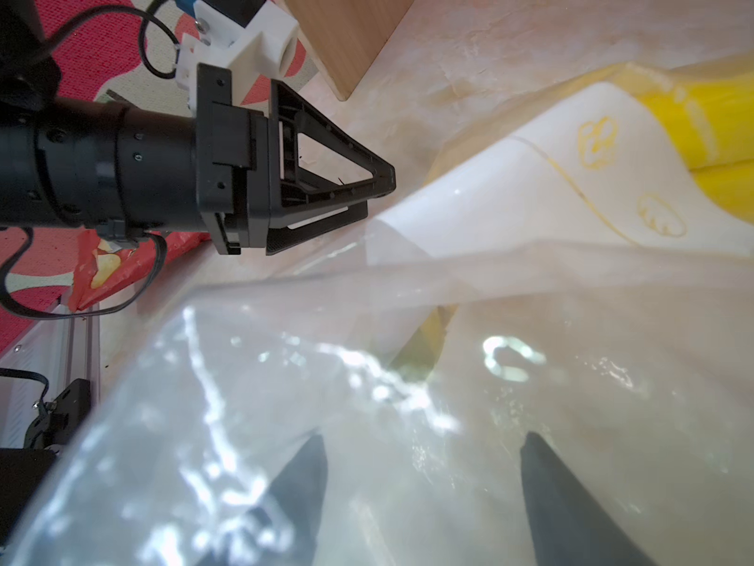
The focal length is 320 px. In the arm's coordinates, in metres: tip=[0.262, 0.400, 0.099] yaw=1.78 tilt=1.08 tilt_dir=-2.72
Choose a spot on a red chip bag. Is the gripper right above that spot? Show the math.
Red chip bag: at (108, 270)
Going straight down, the gripper lands at: (483, 470)
Offset right in the picture ≈ -0.383 m
Offset up in the picture ≈ 0.178 m
Picture right, in the arm's axes = (cos(yaw), sin(yaw)) = (cos(1.78), sin(1.78)) = (-0.208, 0.978)
Picture up, in the arm's axes = (-sin(yaw), cos(yaw)) = (-0.978, -0.208)
Move = offset right × picture right + offset up × picture up = -0.383 × (-0.208, 0.978) + 0.178 × (-0.978, -0.208) = (-0.094, -0.412) m
New position = tip + move = (0.262, 0.400) + (-0.094, -0.412) = (0.168, -0.012) m
Distance to move = √((-0.094)² + (-0.412)²) = 0.423 m
Lined up (within 0.02 m)? 0.423 ≥ 0.02, so no
